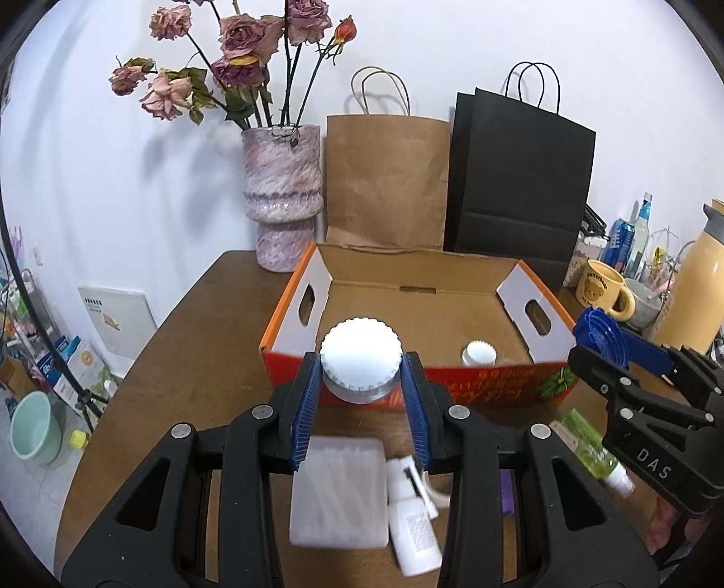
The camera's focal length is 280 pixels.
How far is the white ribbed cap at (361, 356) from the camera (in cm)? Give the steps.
Real size ~ 3.9 cm
Opposite edges: (355, 318), (369, 402)
Size in the image = sqrt((369 - 355)**2 + (402 - 318)**2) = 85 px
Depth = focal length * real size / size in the image = 280 * 3.9 / 85 = 12.8 cm
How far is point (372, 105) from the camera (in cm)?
40.7
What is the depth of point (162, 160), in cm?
44.5
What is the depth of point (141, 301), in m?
0.63
